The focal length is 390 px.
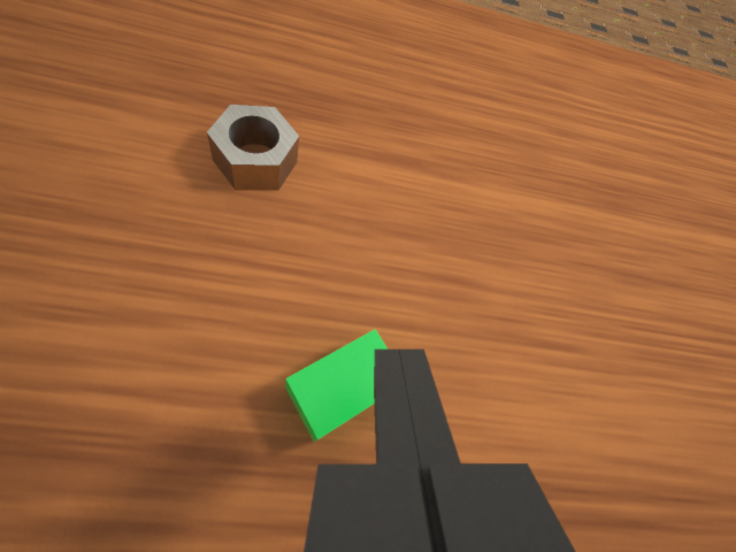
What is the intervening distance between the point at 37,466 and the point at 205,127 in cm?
17.1

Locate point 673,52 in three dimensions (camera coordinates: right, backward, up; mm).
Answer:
(1437, -1857, 1053)

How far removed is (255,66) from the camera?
245 mm

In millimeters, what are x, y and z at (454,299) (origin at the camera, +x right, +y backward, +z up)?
(45, -205, -12)

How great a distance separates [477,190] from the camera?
9.49 inches

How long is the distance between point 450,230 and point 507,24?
0.721ft

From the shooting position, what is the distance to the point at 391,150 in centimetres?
24.0

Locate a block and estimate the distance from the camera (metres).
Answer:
(336, 385), 0.156 metres

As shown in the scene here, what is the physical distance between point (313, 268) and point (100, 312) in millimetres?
93

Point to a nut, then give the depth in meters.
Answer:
(257, 132), 0.213 meters

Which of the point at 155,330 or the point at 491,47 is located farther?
the point at 491,47

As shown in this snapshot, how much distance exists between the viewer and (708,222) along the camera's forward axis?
27.4cm

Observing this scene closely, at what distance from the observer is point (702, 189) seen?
0.946 ft

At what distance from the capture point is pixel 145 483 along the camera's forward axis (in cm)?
14.5

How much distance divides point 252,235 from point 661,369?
0.752ft

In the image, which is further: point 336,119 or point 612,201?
point 612,201

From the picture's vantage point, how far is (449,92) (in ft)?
0.899

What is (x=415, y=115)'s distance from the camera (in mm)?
257

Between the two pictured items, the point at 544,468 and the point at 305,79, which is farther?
the point at 305,79
